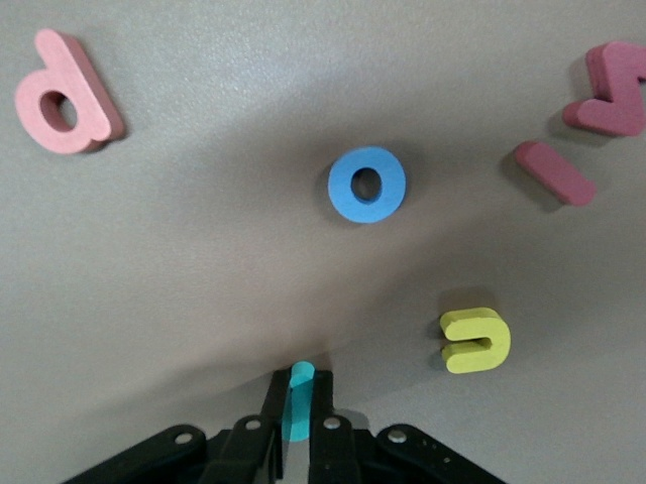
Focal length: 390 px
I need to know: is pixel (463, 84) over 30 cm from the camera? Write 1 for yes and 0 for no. 0
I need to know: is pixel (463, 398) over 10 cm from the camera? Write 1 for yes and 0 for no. 1
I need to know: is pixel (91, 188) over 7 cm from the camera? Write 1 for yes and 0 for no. 1
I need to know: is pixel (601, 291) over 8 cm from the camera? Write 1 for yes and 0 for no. 1
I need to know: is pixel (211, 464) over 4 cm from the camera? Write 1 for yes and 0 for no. 1
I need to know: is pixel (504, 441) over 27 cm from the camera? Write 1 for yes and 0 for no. 0
